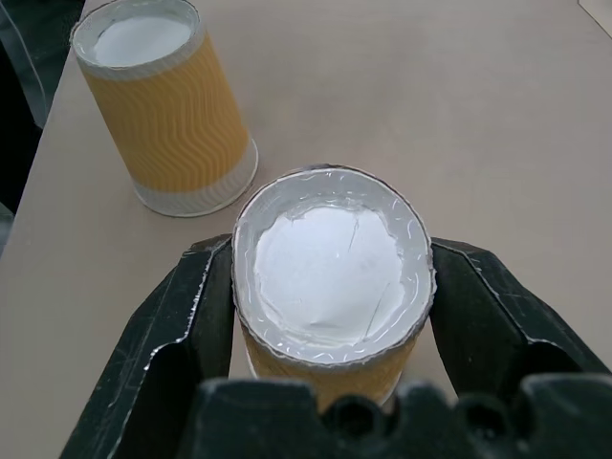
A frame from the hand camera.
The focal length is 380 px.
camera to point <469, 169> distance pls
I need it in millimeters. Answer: 222
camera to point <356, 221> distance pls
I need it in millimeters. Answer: 100
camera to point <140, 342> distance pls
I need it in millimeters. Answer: 60
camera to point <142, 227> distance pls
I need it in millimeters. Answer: 208
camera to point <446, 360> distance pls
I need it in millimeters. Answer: 86
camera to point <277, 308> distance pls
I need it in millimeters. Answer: 86
